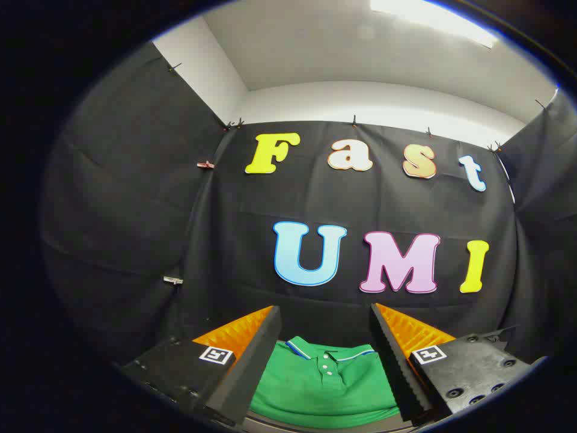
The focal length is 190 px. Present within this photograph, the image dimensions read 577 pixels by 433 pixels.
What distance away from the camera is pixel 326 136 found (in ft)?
3.487

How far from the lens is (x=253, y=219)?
0.986m

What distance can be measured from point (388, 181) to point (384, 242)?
14.24 inches

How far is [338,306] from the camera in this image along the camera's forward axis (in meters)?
0.745

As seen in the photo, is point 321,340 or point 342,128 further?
point 342,128

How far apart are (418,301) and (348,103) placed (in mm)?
1607

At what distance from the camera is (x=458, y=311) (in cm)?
54.2

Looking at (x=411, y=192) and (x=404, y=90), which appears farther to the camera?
(x=404, y=90)

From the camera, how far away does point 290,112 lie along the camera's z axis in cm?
133.6

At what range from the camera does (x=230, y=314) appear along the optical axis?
2.804 feet

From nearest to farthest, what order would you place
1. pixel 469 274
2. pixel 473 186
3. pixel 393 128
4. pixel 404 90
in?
pixel 469 274
pixel 473 186
pixel 393 128
pixel 404 90

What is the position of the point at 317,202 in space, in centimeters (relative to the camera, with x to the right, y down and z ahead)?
(14.0, -7.9, 93.1)

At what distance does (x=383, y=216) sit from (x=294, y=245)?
0.442m

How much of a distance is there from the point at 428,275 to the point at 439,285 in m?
0.086

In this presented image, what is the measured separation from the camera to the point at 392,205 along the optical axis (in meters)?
0.831

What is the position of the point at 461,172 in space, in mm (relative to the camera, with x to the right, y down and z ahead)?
(990, -315, 768)

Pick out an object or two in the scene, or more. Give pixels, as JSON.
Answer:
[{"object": "ceiling light", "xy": [437, 18]}, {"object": "folded green polo shirt", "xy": [323, 388]}]

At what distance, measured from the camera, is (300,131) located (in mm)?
1121
